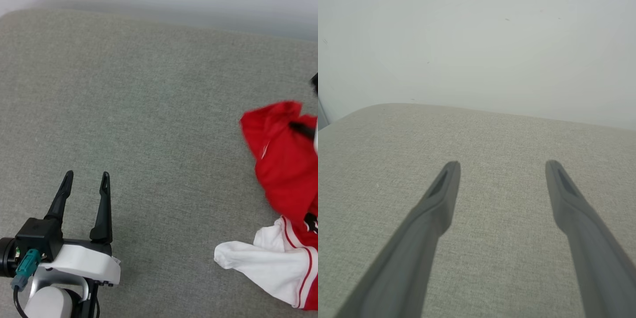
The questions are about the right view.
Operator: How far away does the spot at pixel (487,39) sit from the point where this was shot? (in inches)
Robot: 20.6 in.
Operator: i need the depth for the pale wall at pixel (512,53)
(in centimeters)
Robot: 52.4 cm.
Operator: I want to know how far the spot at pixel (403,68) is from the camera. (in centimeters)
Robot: 63.2 cm.
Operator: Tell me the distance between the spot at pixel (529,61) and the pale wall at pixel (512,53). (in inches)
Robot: 1.9 in.
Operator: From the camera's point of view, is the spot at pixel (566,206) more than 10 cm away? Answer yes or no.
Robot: No.
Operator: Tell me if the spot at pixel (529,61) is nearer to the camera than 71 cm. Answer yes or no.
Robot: Yes.
